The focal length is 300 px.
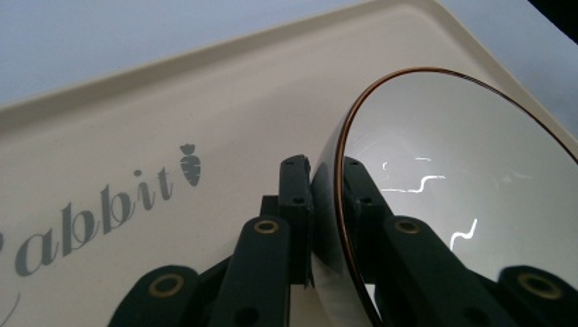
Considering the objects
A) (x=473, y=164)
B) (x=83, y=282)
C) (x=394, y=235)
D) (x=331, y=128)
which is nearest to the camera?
(x=394, y=235)

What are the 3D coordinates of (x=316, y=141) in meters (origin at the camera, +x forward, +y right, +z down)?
(0.159, 0.015, -0.012)

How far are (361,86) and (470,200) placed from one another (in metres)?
0.095

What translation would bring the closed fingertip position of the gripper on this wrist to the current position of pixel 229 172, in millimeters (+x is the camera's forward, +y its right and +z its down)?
(21, -37, -4)

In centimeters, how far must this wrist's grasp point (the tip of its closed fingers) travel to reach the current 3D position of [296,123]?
5.5

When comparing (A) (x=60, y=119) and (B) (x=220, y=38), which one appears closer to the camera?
(A) (x=60, y=119)

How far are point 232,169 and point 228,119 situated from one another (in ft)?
0.089

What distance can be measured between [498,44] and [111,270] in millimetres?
352

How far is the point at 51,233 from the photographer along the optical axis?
103mm

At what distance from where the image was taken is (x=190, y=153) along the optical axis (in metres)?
0.133

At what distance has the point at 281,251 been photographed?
0.062m

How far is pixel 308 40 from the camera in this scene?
19.0 centimetres

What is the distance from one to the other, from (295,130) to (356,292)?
10.7cm

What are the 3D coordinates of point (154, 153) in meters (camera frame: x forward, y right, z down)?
(0.127, -0.058, -0.005)

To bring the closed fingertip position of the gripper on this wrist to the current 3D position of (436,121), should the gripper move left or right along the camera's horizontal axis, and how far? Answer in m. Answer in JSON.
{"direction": "right", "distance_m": 0.051}

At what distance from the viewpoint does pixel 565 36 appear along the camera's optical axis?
1.122 feet

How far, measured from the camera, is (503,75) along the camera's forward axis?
9.43 inches

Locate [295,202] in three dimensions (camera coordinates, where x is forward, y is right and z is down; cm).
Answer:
(7.9, 0.2, 1.0)

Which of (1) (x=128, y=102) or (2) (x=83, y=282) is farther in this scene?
(1) (x=128, y=102)

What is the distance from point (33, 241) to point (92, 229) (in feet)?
0.056

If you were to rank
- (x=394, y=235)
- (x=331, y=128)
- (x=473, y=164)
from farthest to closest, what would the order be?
(x=331, y=128)
(x=473, y=164)
(x=394, y=235)

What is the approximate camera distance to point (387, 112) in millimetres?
116

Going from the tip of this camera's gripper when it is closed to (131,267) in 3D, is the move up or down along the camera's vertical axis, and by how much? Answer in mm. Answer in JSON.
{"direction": "down", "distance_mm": 30}

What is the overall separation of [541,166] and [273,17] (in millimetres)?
165

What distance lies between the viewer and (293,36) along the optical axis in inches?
7.17

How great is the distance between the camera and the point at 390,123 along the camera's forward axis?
0.123m
